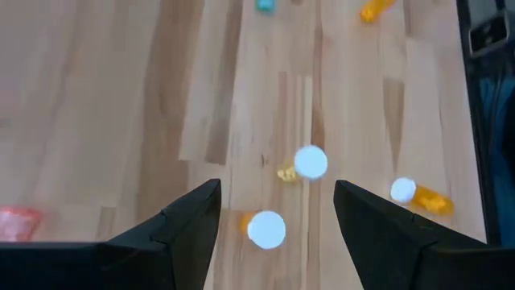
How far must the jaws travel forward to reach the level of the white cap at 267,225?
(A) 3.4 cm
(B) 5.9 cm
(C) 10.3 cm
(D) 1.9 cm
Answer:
(B) 5.9 cm
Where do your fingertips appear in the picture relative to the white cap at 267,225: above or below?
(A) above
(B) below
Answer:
(A) above
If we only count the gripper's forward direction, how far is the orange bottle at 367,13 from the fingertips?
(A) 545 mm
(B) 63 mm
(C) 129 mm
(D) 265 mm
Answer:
(D) 265 mm
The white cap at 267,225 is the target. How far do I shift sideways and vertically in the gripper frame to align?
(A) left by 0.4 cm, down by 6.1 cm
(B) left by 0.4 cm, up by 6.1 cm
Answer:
(A) left by 0.4 cm, down by 6.1 cm
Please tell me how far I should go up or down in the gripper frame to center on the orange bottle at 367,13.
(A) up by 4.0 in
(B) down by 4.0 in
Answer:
(A) up by 4.0 in
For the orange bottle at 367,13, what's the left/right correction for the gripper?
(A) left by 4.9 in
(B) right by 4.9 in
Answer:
(B) right by 4.9 in
